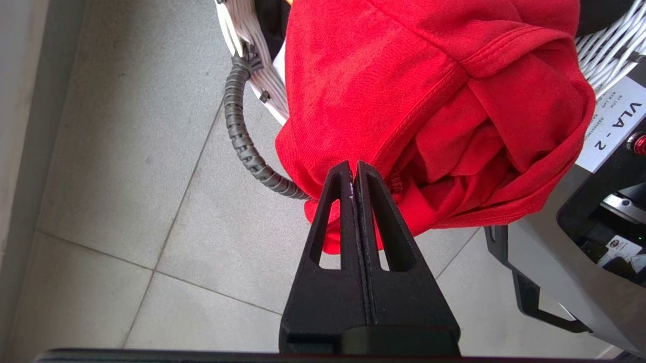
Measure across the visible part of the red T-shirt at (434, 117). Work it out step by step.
Actual size ≈ 17.5 cm
Opposite edges: (288, 117), (591, 117)
Apparent size = 591 − 288 = 303 px
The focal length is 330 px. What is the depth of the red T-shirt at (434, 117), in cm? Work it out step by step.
Distance from the camera = focal length × actual size ÷ apparent size = 330 × 17.5 ÷ 303 = 19.1 cm
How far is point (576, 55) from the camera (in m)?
0.194
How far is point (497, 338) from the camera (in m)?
0.894
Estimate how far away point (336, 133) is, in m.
0.191
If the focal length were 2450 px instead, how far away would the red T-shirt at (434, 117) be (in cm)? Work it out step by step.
Distance from the camera = focal length × actual size ÷ apparent size = 2450 × 17.5 ÷ 303 = 141.5 cm
